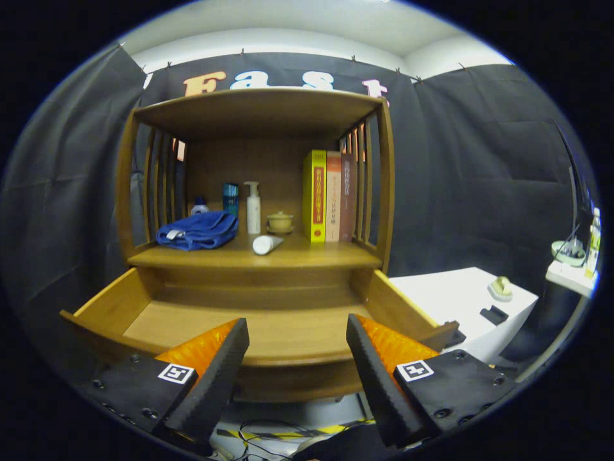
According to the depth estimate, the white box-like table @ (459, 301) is 46.9cm from the camera.
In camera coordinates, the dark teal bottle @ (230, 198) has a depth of 60.9cm.
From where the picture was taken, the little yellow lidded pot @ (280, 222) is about 62.7cm away.
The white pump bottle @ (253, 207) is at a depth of 63.6cm.
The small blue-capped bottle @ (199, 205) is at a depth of 61.2cm.
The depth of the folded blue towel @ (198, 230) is 43.7cm.
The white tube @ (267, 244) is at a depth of 42.2cm.
